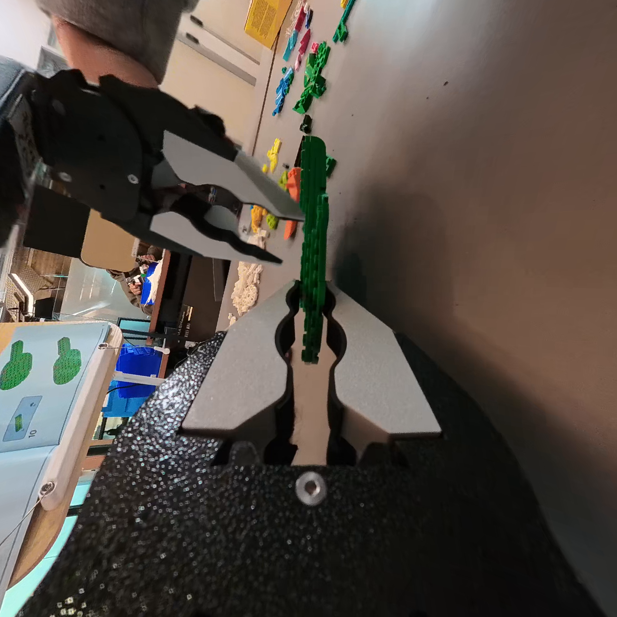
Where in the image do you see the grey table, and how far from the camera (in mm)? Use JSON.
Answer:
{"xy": [467, 200], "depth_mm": 104}

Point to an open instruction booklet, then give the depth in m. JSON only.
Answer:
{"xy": [43, 384], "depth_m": 0.357}

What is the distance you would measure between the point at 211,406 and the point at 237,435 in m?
0.011

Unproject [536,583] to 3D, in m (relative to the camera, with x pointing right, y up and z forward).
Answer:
(0.035, -0.042, 0.039)

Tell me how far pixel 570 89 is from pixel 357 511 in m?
0.133

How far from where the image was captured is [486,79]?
10.7cm

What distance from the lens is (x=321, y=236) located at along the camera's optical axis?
11.8 cm

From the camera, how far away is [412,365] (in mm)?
81

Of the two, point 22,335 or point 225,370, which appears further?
point 22,335

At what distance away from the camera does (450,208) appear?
0.110 meters

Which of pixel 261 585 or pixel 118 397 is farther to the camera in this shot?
pixel 118 397

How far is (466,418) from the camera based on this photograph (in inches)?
2.61

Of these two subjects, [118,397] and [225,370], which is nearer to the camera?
[225,370]

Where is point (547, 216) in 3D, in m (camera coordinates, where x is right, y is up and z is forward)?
(0.074, 0.028, 0.080)

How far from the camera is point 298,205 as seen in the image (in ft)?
0.622

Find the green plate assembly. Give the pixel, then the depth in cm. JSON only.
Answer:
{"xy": [313, 233], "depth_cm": 12.6}

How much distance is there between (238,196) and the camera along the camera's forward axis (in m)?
0.174

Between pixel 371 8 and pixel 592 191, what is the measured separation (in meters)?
0.245

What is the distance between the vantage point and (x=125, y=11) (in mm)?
166

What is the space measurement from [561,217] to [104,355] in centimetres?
50.9
